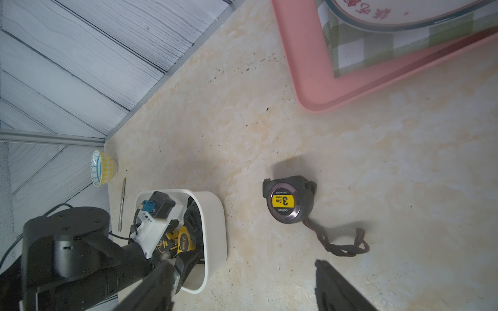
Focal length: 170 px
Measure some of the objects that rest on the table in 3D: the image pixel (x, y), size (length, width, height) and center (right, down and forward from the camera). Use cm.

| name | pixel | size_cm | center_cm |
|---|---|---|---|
| black tape measure | [290, 199] | [6.8, 5.4, 3.9] | [5.9, 5.5, 24.1] |

